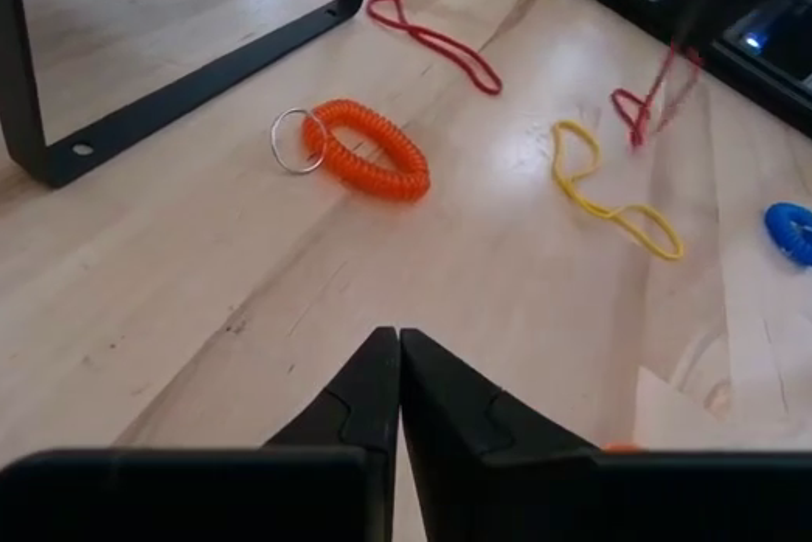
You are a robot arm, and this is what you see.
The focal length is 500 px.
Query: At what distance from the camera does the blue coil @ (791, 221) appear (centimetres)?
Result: Approximately 33.0 cm
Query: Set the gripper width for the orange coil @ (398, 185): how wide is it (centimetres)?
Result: Approximately 5.9 cm
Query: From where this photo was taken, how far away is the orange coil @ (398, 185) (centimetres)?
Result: Approximately 20.5 cm
